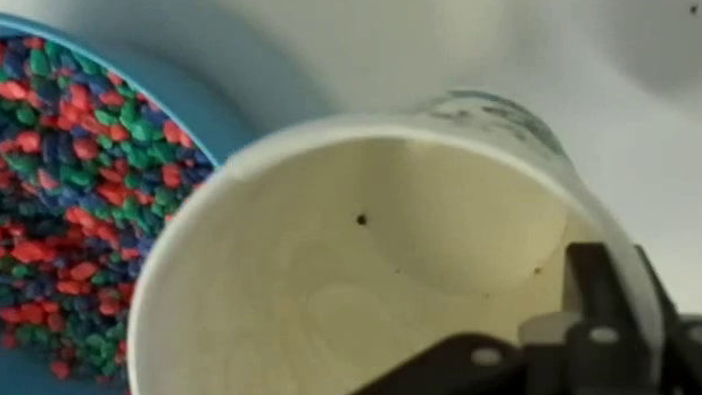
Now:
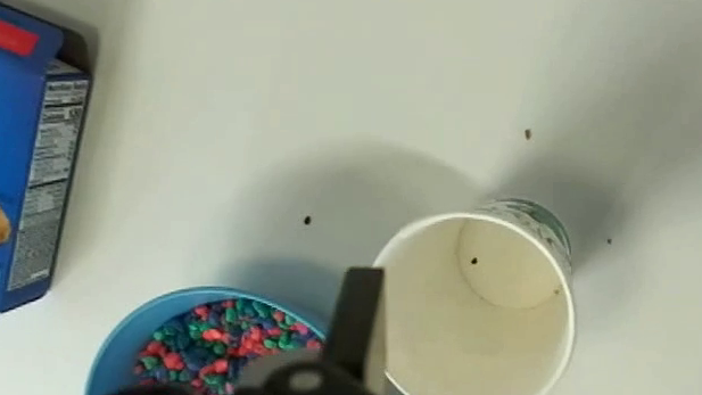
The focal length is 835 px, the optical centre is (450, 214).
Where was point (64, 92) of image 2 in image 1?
out of view
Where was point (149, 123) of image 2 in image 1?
out of view
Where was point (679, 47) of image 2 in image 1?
out of view
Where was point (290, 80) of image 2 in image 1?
out of view
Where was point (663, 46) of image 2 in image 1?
out of view
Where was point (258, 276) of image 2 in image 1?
out of view
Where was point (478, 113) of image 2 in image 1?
out of view
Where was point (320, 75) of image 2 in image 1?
out of view
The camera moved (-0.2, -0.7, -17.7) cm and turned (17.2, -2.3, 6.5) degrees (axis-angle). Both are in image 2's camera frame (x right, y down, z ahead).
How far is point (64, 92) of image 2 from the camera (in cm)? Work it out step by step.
Match in image 1: out of view, so can't triangulate
Depth by eye ≈ 46.5 cm
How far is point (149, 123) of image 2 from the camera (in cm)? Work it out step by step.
Match in image 1: out of view, so can't triangulate
Depth by eye ≈ 48.4 cm
